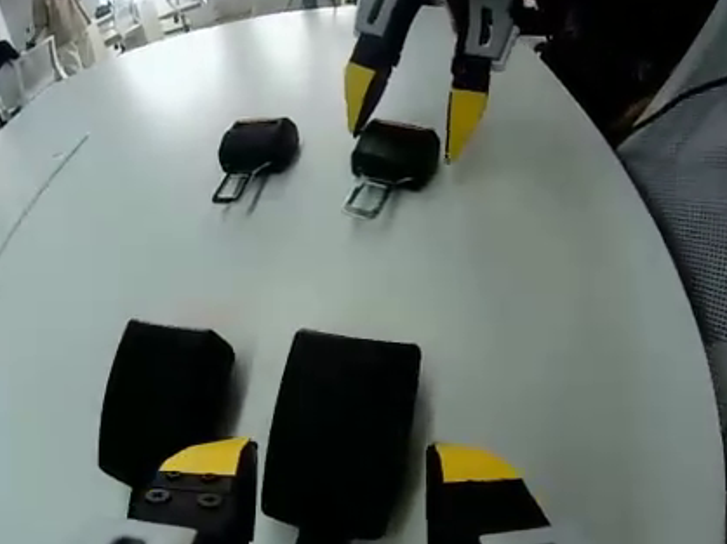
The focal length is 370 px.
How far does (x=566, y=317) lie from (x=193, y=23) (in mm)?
3827

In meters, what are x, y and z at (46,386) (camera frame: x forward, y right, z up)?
(0.147, -0.184, -0.069)

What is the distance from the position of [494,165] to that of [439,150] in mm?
45

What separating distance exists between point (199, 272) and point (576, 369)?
0.206m

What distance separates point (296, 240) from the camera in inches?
8.07

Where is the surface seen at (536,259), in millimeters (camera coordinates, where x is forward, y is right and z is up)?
(190, 97, 6)

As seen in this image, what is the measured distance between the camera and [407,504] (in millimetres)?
121

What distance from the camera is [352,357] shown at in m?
0.126

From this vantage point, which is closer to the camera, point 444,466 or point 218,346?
point 444,466

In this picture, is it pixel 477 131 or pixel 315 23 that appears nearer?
pixel 477 131

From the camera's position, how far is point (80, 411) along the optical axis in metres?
0.142

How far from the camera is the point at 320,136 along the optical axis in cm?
27.2

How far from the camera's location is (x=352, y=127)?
8.95 inches

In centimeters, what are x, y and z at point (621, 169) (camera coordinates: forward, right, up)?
(24.1, 21.6, 8.3)

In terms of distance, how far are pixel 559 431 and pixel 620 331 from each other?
0.068 metres

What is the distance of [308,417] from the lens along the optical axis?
0.374 feet

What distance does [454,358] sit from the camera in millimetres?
159

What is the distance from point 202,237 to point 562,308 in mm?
210

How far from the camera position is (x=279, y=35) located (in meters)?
0.481

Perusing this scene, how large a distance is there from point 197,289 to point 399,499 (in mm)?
147

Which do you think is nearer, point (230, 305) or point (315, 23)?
point (230, 305)

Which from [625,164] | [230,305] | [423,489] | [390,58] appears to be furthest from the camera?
[625,164]

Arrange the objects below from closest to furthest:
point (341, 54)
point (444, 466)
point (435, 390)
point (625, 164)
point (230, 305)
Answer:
point (444, 466)
point (435, 390)
point (230, 305)
point (625, 164)
point (341, 54)
